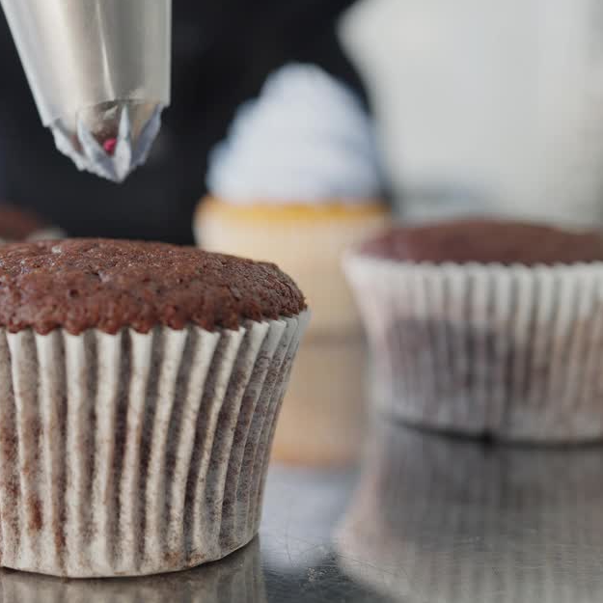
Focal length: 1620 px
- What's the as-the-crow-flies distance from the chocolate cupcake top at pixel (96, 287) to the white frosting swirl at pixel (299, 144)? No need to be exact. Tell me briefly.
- Best guess: 242 mm.
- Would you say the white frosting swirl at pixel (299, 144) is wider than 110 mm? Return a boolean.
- False
